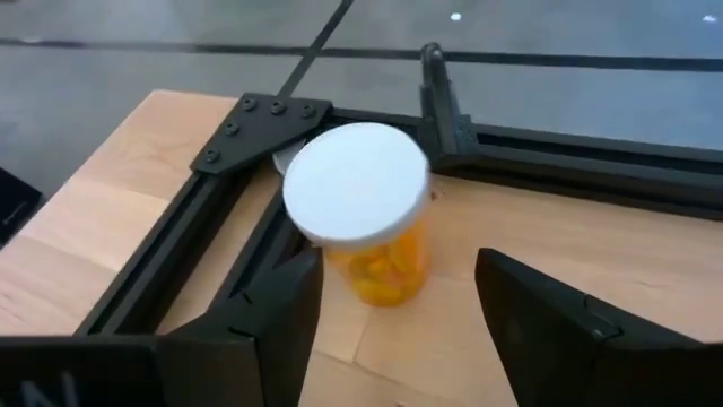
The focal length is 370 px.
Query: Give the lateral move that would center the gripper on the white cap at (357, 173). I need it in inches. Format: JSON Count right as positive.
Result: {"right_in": -0.5}
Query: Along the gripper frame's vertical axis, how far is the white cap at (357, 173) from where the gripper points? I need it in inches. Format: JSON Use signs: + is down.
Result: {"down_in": -1.0}
